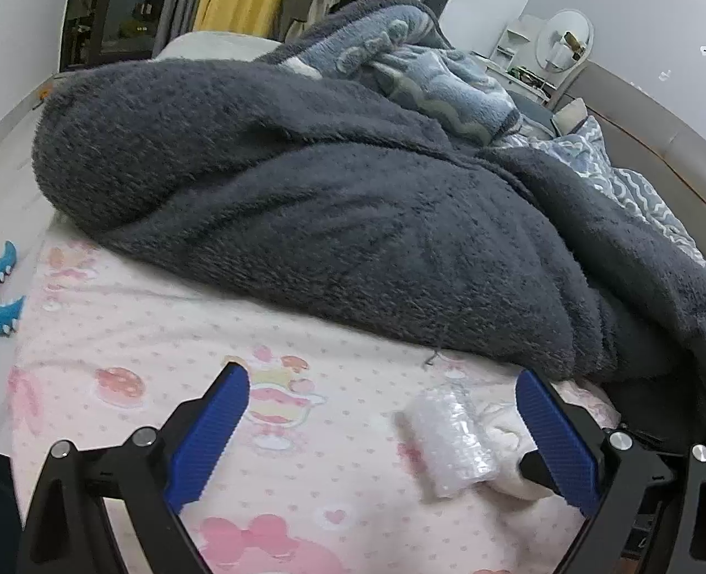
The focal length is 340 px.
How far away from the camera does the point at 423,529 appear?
0.138 m

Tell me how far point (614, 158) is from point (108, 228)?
6.105 ft

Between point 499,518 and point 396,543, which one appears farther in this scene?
point 499,518

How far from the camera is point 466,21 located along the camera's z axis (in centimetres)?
168.4

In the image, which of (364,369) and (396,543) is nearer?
(396,543)

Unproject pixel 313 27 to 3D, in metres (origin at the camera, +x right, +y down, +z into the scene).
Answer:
(-0.067, -0.377, 0.388)

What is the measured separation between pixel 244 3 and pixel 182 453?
6.296 ft

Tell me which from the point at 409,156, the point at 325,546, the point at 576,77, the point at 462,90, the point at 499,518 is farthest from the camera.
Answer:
the point at 576,77

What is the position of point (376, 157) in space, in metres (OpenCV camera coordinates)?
(0.017, -0.097, 0.242)

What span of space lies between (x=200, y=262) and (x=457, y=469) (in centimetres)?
18.3

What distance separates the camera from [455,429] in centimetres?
15.8

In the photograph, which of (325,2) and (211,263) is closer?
(211,263)

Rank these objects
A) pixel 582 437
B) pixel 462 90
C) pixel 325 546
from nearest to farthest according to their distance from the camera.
1. pixel 582 437
2. pixel 325 546
3. pixel 462 90

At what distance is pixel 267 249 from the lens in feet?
0.622

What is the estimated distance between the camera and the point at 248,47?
0.720m

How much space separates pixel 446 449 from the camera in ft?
0.507

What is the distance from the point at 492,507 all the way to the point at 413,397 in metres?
0.087

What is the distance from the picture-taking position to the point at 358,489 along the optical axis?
147mm

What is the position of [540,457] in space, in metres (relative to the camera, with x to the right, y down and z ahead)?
(0.093, 0.089, 0.138)

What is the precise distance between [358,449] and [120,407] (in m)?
0.125

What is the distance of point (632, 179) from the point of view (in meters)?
0.972

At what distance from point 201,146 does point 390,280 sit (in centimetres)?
13.8

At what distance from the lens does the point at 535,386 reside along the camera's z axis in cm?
9.6
